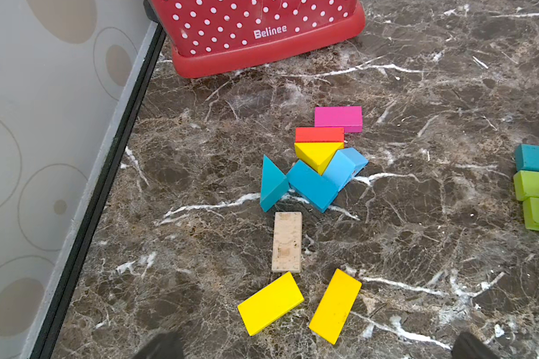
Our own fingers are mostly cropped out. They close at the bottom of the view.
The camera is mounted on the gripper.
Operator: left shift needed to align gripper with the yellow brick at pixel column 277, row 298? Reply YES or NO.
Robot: YES
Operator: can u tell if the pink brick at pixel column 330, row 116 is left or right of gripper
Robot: Right
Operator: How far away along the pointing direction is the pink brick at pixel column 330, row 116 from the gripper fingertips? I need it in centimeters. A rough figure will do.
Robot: Around 31 cm
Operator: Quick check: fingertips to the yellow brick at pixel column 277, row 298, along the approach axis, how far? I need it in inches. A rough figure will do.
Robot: Around 6 in
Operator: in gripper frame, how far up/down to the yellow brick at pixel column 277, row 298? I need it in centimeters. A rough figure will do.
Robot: Down 14 cm
